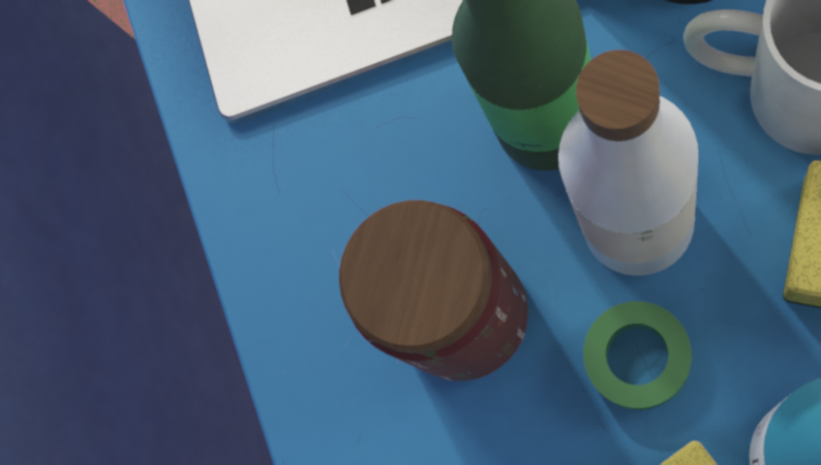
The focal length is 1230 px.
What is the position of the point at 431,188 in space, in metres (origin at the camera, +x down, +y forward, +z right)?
(-0.025, 0.695, 0.012)

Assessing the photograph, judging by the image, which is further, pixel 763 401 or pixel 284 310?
pixel 284 310

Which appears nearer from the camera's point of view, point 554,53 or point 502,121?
point 554,53

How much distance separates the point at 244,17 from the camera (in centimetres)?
72.8

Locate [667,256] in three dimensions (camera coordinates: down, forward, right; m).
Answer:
(0.012, 0.627, 0.131)

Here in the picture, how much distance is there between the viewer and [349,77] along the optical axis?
2.324 feet

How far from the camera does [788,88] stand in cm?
57.4

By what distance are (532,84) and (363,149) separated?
183 mm

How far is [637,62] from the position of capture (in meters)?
0.446

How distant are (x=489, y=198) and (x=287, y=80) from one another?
138mm

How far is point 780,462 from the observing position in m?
0.487

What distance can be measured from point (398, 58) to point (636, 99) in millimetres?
280

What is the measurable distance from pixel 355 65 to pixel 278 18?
57 millimetres

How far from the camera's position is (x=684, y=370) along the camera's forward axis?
0.627 meters

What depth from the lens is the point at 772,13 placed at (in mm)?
588

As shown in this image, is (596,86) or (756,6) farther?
(756,6)

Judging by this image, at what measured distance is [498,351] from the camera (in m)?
0.620
